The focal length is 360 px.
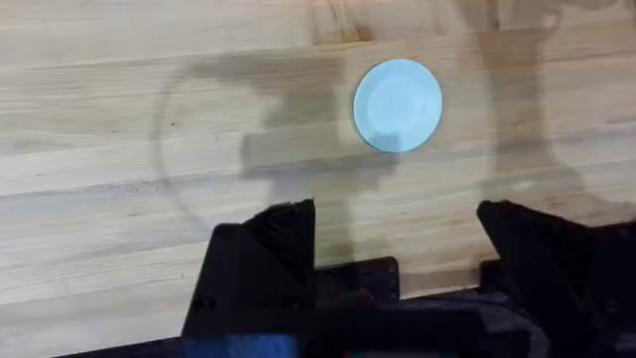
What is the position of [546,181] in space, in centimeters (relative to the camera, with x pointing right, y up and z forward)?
(32.9, 0.2, 51.6)

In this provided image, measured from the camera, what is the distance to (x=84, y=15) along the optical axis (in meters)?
0.40

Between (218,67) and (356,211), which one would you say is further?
(356,211)

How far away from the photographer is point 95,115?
1.379 feet

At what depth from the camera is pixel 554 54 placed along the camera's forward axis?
1.553 ft

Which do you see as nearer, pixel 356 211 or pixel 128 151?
pixel 128 151

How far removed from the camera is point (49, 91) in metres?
0.41

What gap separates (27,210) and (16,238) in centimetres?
3.9

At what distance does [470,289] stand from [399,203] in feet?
0.60

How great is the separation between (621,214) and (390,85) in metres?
0.42

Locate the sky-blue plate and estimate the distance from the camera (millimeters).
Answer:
(398, 104), 458 millimeters

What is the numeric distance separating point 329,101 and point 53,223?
14.58 inches

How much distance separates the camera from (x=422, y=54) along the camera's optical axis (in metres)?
0.45

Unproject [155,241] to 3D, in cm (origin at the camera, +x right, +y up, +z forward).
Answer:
(-20.5, -7.5, 46.4)

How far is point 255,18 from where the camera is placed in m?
0.42

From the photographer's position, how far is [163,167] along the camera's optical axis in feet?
1.46

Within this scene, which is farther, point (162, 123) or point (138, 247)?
point (138, 247)

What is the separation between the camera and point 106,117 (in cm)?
42.2
